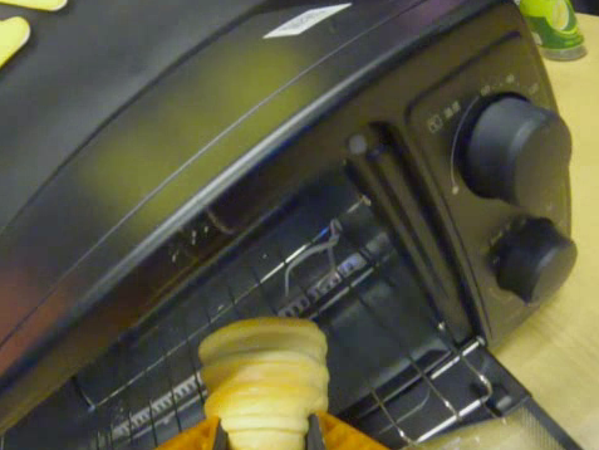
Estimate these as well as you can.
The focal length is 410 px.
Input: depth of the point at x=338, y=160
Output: ~91 millimeters
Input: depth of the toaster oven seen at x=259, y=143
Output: ~84 millimeters
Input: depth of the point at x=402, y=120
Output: ~92 millimeters
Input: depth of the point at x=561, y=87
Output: ~309 millimeters
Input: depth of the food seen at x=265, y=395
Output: ~125 millimeters
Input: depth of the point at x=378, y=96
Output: ~87 millimeters
